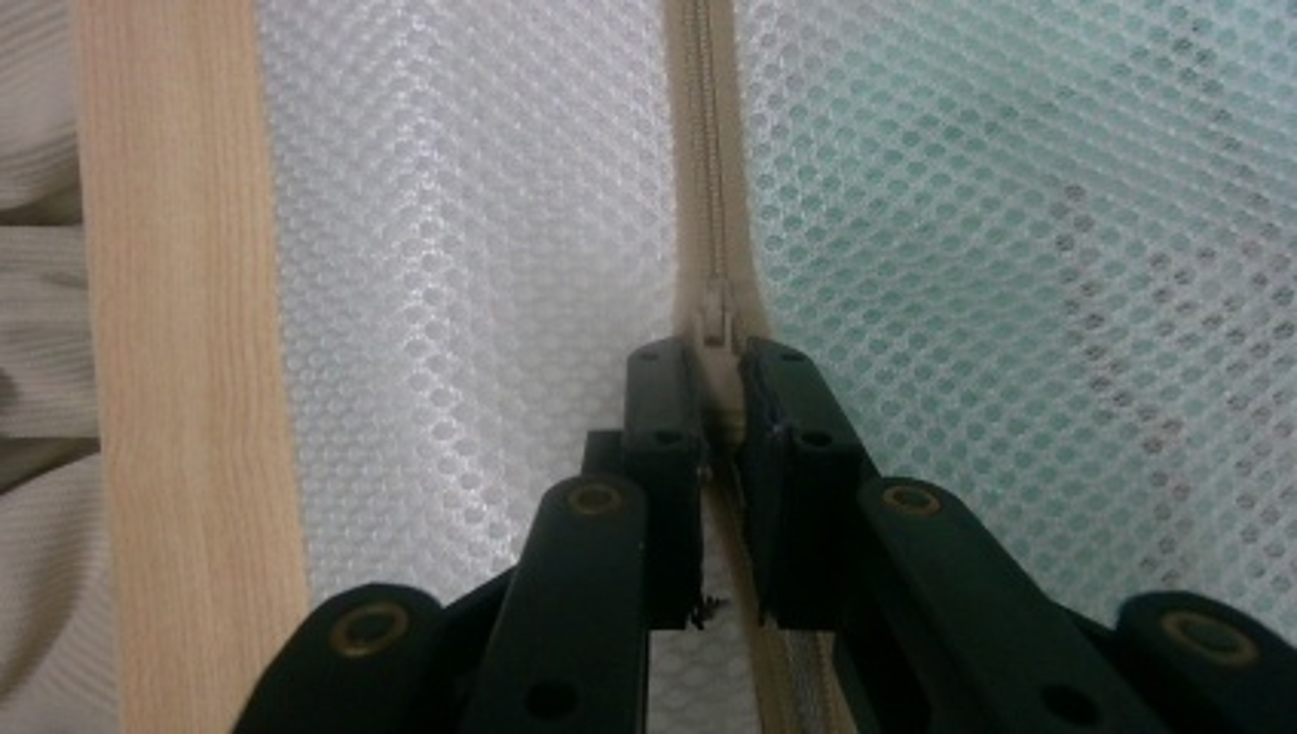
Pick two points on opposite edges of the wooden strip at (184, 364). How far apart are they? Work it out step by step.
Physical span ≈ 3.9 cm
Endpoints: (99, 370), (279, 358)
Span in the image = √((279 - 99)² + (370 - 358)²) = 180 px
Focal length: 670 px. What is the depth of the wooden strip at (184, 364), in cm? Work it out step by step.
Depth = focal length × physical span / span in the image = 670 × 3.9 / 180 = 14.5 cm
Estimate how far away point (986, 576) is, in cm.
5.9
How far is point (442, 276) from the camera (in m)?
0.128
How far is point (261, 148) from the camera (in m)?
0.141
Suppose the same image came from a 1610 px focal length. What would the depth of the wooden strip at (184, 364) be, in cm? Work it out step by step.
Depth = focal length × physical span / span in the image = 1610 × 3.9 / 180 = 34.9 cm
